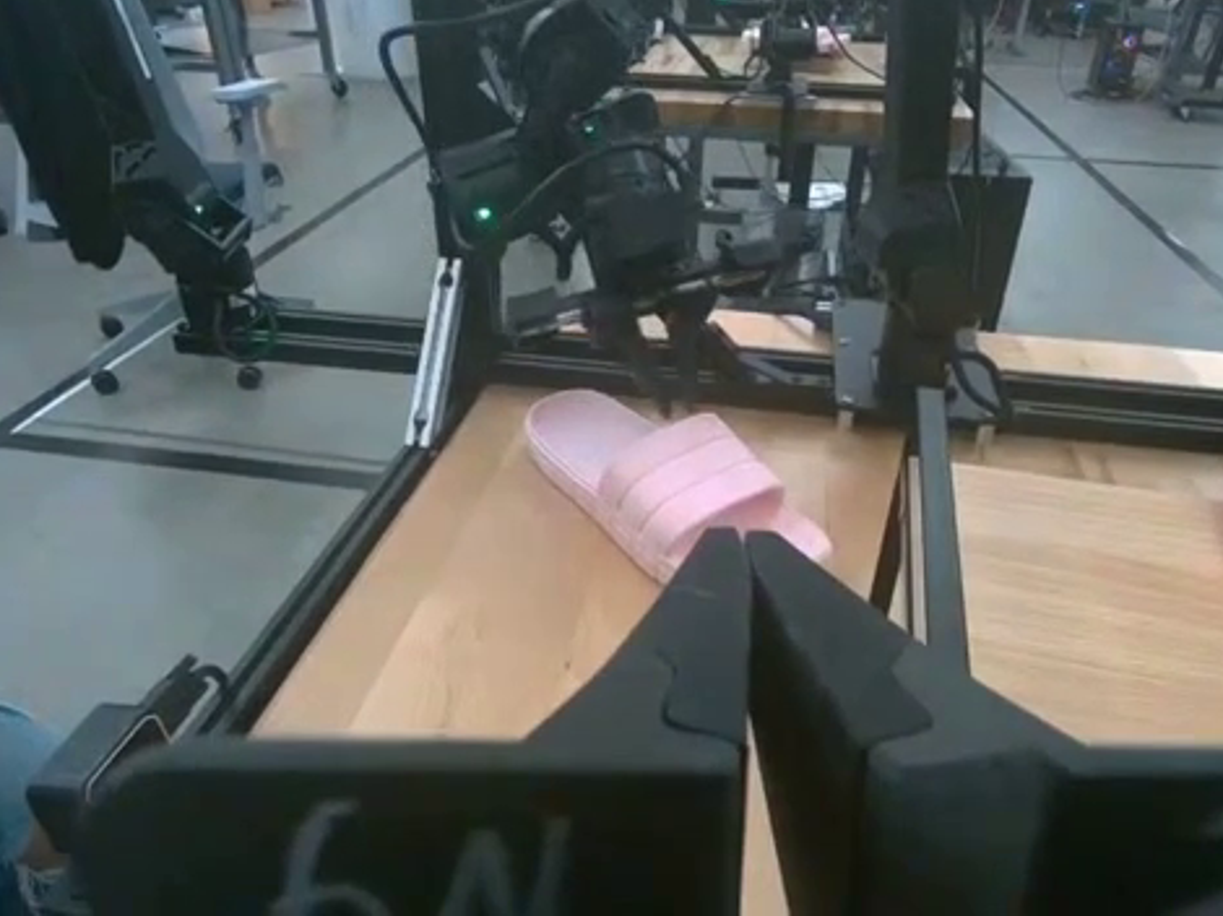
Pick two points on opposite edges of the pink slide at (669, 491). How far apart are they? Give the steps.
True size ≈ 10.5 cm
Endpoints: (619, 542), (729, 432)
Apparent size = √((729 − 619)² + (542 − 432)²) = 156 px
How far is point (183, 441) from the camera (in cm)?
213.8
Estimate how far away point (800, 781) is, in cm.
7.3
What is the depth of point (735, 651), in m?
0.075
